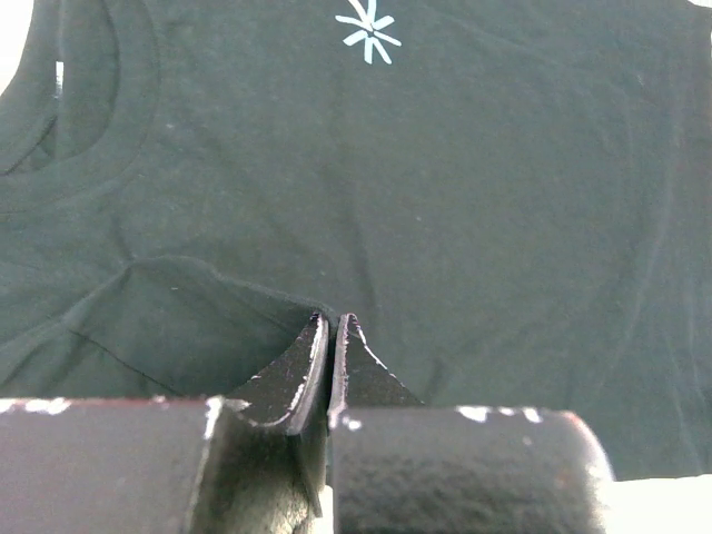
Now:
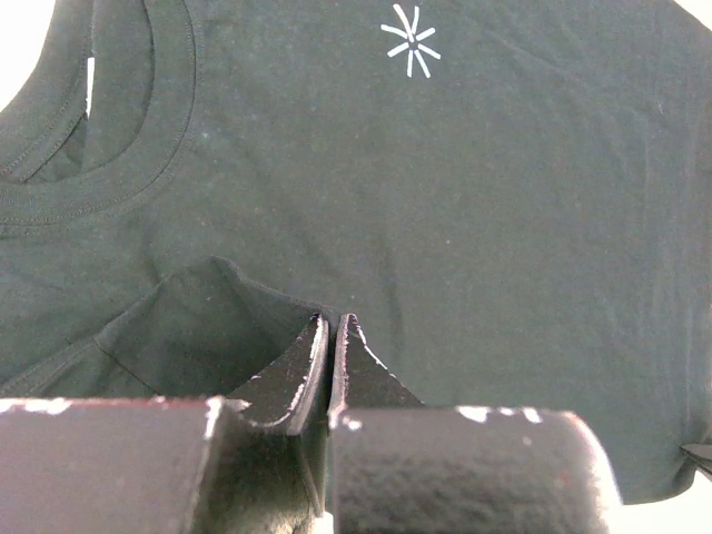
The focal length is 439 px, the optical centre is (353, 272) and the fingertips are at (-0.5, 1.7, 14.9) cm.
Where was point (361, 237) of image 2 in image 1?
[328, 215]
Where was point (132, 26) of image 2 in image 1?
[98, 31]
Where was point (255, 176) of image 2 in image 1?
[220, 162]
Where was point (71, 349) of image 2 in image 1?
[42, 328]
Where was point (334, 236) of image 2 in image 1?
[301, 215]
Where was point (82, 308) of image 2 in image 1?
[59, 285]
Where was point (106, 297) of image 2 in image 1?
[80, 274]
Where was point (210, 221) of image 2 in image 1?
[178, 205]
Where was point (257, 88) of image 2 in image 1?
[218, 81]
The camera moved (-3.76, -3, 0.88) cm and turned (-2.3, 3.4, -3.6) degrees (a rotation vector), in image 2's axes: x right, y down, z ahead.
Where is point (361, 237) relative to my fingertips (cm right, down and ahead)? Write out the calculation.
In image 1: (328, 215)
Lens distortion: small
With the camera's turn undone = (328, 215) rotated by (2.3, -3.4, 3.6) degrees = (306, 194)
Shift in x = 306 - 361 = -55 px
Pixels from centre = 306 - 353 = -47 px
Depth = (focal length * move right - pixels from centre * move ahead) / shift = (439 * (-3.76) - (-47) * 0.88) / (-55) = (-1650.64 - (-41.36)) / (-55) = -1609.28 / (-55) = 29.3 cm
Right of the camera = (x - centre x) * depth / focal length = (361 - 353) * 29.3 / 439 = 0.5 cm
Down from the camera = (y - centre y) * depth / focal length = (237 - 272) * 29.3 / 439 = -2.3 cm
From the fingertips = (right, down, depth) - fingertips = (0.5, -2.3, 29.3) - (-0.5, 1.7, 14.9) = (1.0, -4.0, 14.4) cm
Between the fingers? no
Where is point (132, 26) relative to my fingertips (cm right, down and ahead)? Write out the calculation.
In image 1: (98, 31)
Lens distortion: small
With the camera's turn undone = (98, 31) rotated by (2.3, -3.4, 3.6) degrees = (72, -20)
Shift in x = 72 - 132 = -60 px
Pixels from centre = 72 - 353 = -281 px
Depth = (focal length * move right - pixels from centre * move ahead) / shift = (439 * (-3.76) - (-281) * 0.88) / (-60) = (-1650.64 - (-247.28)) / (-60) = -1403.36 / (-60) = 23.4 cm
Right of the camera ≈ -12.0 cm
Down from the camera ≈ -13.4 cm
From the fingertips = (right, down, depth) - fingertips = (-12.0, -13.4, 23.4) - (-0.5, 1.7, 14.9) = (-11.5, -15.1, 8.5) cm
Between the fingers? no
